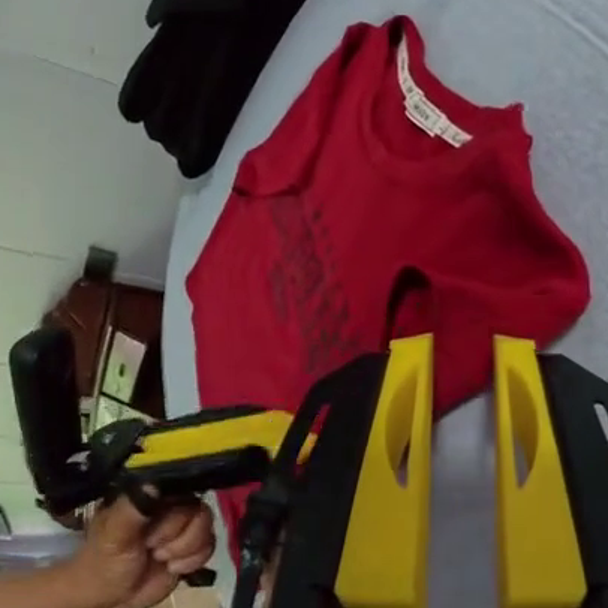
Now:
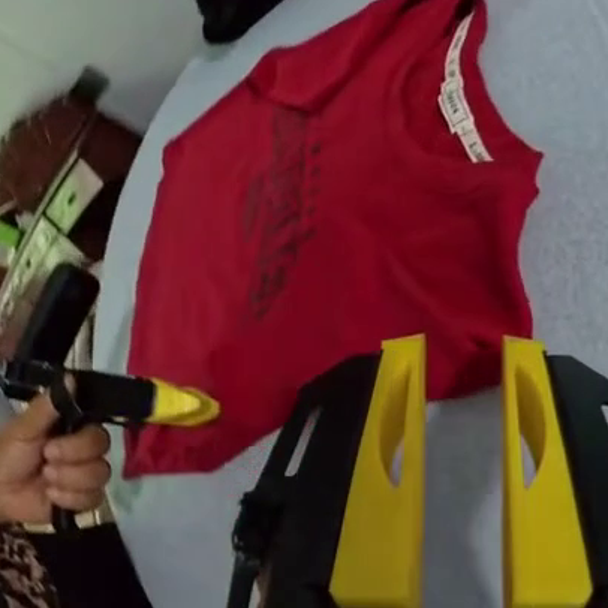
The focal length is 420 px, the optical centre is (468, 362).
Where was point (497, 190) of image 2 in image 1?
[493, 154]
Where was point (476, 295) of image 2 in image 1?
[517, 259]
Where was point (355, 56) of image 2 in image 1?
[319, 120]
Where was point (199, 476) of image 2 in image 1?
hidden
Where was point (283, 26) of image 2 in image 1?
[247, 131]
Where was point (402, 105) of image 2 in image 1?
[377, 137]
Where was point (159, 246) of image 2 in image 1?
[209, 367]
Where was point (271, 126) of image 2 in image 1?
[271, 216]
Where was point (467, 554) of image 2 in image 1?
out of view
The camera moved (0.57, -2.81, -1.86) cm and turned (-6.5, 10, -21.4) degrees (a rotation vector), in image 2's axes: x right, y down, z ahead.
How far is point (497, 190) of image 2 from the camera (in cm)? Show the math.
In image 1: (493, 154)
Lens distortion: too large to triangulate
Estimated depth ~ 18.5 cm
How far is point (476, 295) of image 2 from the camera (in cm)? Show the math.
In image 1: (517, 259)
Lens distortion: small
Without the rotation = (517, 259) rotated by (6.5, -10, 21.4) degrees = (489, 222)
Parallax in y = 222 - 295 = -73 px
Pixels from centre = 222 - 362 = -140 px
Depth = (focal length * move down - pixels from centre * move ahead) / parallax = (420 * (-2.81) - (-140) * (-1.86)) / (-73) = (-1180.2 - 260.4) / (-73) = -1440.6 / (-73) = 19.7 cm
